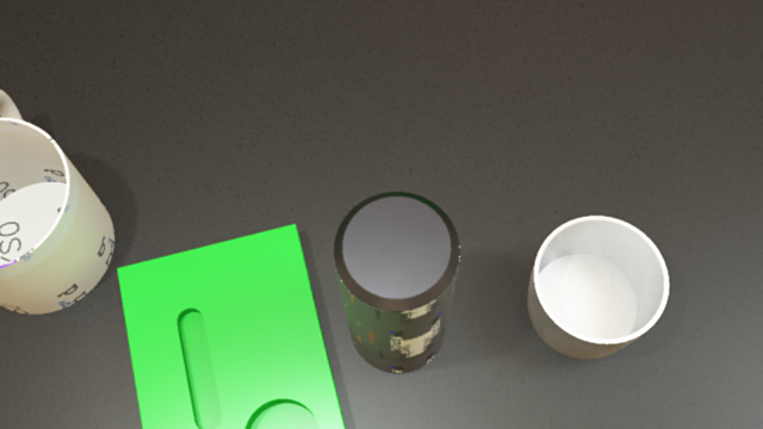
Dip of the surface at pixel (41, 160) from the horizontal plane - 89°
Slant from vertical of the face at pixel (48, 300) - 1°
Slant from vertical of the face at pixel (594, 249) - 6°
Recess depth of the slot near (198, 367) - 0.9 centimetres
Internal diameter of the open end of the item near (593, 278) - 6.3 centimetres
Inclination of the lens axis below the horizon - 68°
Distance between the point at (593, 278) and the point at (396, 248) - 17.3 centimetres
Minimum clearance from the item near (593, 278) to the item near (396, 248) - 4.3 centimetres
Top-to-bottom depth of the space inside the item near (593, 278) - 4.7 centimetres
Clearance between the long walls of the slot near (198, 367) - 1.4 centimetres
